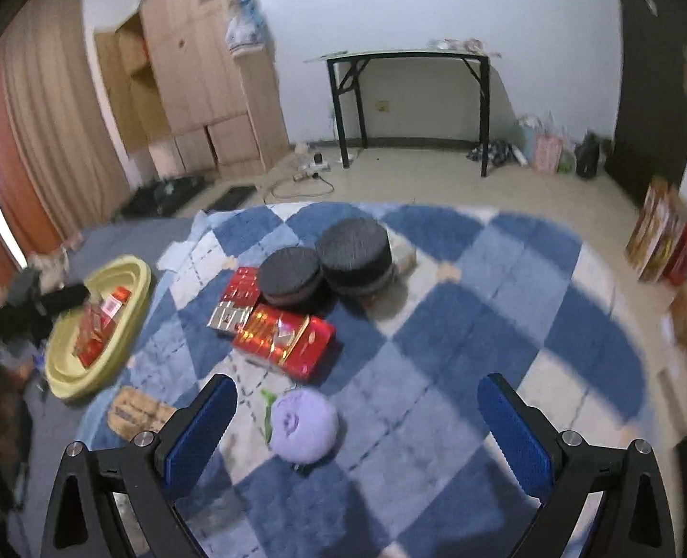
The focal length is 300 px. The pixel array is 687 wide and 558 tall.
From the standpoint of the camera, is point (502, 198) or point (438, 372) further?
point (502, 198)

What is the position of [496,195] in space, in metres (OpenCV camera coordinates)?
(0.813, -0.460, 1.404)

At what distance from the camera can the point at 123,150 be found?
66.72 inches

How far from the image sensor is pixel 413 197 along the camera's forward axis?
1.49 m

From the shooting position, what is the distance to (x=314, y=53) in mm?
1652

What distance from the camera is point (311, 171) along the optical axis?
1.82 metres

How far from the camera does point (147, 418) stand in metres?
0.30

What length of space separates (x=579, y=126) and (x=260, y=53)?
2.25 m

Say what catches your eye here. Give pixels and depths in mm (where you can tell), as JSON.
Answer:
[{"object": "door", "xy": [657, 80]}, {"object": "black table", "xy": [485, 116], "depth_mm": 1296}, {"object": "purple plush ball", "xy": [305, 422], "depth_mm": 214}, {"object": "shiny red box", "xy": [284, 337], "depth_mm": 301}]

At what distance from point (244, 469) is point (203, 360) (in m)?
0.17

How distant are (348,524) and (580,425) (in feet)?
0.69

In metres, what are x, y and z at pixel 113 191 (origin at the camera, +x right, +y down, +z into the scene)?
(-1.752, -0.687, 1.696)

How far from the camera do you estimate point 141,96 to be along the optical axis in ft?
5.36

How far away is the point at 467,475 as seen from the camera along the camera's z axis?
179 millimetres

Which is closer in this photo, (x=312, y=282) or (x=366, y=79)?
(x=312, y=282)

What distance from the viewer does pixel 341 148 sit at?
178.4 cm

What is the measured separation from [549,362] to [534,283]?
0.10 metres

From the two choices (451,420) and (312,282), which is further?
(312,282)
